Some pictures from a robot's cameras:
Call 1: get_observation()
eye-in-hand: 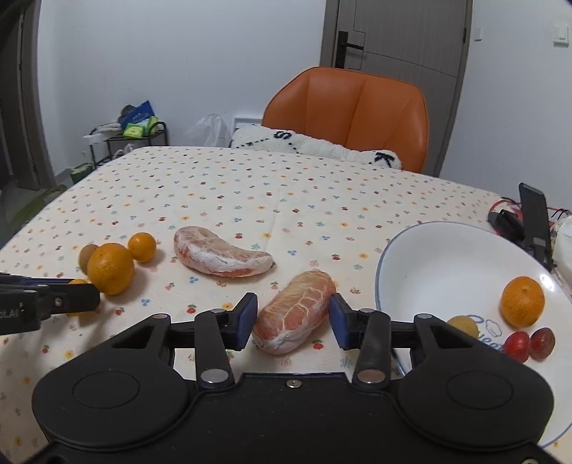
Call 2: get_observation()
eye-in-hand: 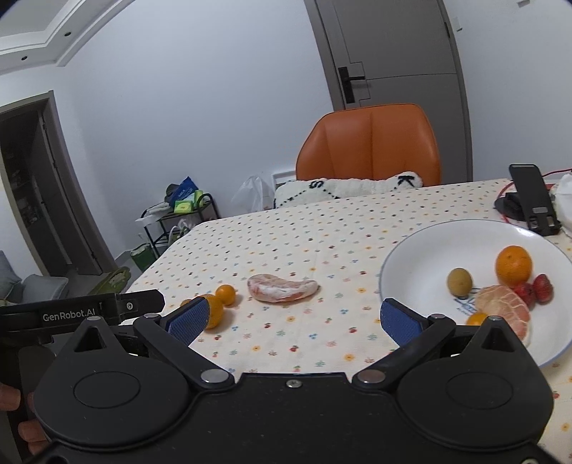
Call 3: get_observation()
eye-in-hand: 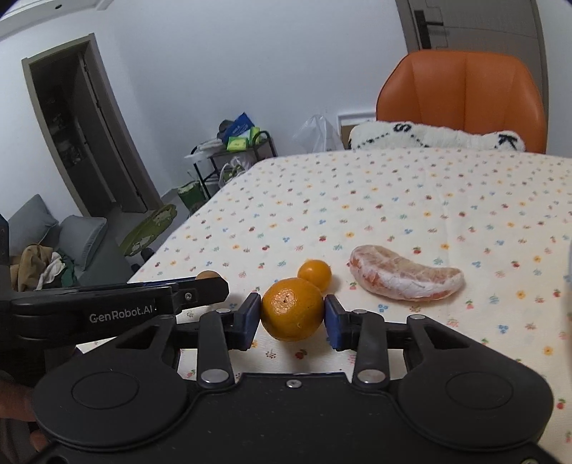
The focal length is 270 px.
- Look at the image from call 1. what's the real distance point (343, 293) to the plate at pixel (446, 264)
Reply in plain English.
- roughly 0.098 meters
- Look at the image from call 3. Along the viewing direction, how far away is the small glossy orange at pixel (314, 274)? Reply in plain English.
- Roughly 0.193 meters from the viewpoint.
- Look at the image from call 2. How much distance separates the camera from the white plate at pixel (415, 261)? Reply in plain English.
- About 0.260 meters.
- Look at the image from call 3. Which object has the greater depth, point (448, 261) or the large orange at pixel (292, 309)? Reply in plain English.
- Point (448, 261), it's more distant.
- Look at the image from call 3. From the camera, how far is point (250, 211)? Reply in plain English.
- I'd estimate 0.339 meters.
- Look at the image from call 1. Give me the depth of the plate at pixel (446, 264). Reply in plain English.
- Close to 0.206 meters.
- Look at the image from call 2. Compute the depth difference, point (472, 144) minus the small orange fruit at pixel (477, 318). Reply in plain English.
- by 1.234 meters
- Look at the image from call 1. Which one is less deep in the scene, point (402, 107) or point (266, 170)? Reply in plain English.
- Point (266, 170) is nearer.
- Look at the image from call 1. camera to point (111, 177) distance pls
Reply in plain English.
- Maybe 0.333 meters.
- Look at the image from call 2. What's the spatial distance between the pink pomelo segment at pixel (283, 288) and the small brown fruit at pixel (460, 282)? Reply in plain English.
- Looks like 0.184 meters.
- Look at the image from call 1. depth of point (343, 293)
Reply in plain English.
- I'd estimate 0.195 meters.
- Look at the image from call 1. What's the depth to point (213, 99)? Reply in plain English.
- Maybe 1.506 meters.
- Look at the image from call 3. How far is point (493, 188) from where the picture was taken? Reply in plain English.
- Estimated at 0.243 meters.
